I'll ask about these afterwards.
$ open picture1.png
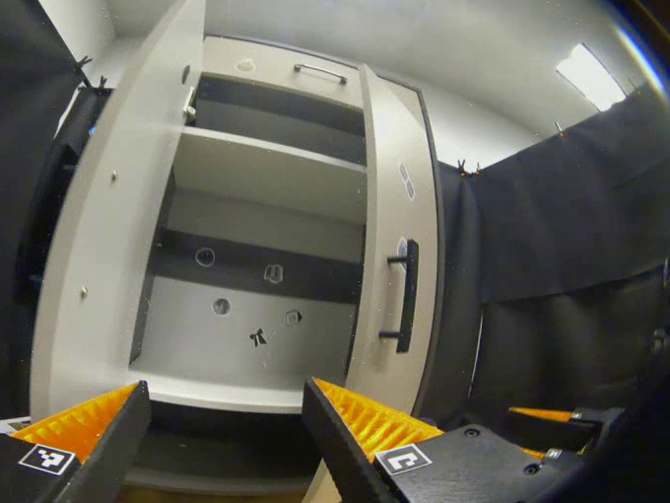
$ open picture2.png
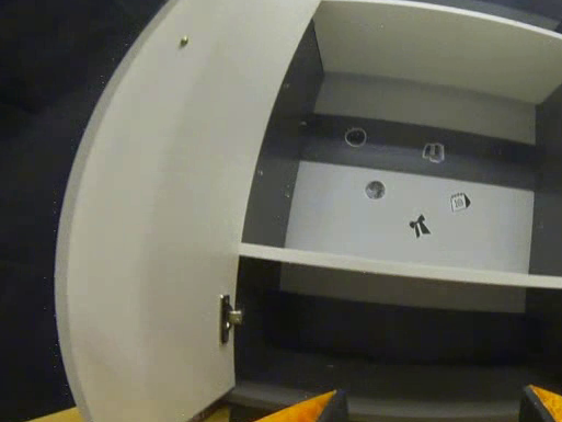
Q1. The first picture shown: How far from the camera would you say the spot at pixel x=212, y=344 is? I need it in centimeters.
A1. Maybe 61.5 cm.

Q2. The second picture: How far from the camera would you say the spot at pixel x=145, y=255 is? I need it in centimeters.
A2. It's 23.3 cm away.

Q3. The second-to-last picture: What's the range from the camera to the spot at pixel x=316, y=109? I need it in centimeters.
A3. Maybe 58.1 cm.

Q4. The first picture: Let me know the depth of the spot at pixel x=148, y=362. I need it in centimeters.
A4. I'd say 51.9 cm.

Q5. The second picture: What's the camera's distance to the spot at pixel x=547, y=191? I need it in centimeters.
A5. Estimated at 50.1 cm.

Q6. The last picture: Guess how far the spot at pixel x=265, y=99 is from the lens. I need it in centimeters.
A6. The depth is 40.9 cm.

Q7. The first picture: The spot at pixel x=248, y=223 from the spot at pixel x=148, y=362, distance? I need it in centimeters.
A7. Close to 41.2 cm.

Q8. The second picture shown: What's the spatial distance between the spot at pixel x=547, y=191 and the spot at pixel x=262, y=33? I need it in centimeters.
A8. The distance is about 56.4 cm.

